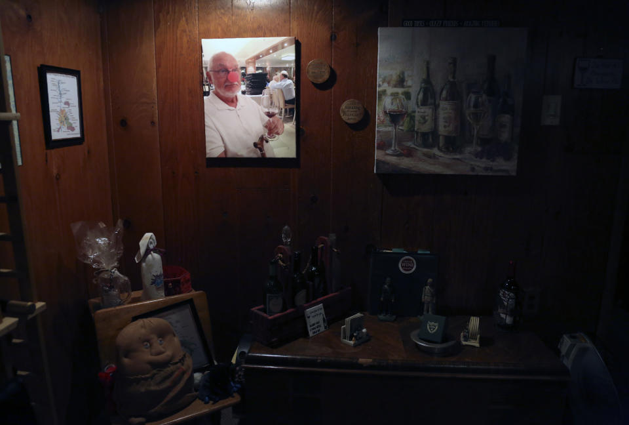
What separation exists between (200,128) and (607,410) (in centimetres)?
217

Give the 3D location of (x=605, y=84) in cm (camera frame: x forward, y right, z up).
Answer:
(215, 135, 59)

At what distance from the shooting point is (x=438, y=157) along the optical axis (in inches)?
88.3

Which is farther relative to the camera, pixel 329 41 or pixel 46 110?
pixel 329 41

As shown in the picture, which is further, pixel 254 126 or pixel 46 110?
pixel 254 126

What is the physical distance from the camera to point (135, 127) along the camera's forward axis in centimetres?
233

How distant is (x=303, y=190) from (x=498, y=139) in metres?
0.97

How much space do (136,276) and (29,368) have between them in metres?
0.90

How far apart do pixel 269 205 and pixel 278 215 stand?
7cm

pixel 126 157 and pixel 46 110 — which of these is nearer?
pixel 46 110

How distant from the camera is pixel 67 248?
6.57 feet

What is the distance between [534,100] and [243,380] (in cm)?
188

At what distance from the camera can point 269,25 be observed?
7.24 feet

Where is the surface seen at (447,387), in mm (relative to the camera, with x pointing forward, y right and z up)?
(1946, 560, -736)

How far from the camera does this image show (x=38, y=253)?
5.85ft

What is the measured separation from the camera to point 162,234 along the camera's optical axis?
2430 mm

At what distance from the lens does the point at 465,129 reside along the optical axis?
221cm

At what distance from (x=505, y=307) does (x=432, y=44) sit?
130 centimetres

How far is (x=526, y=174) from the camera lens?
2.26 metres

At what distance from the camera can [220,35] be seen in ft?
7.32

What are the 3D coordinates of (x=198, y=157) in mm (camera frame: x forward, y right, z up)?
(2346, -585, 280)
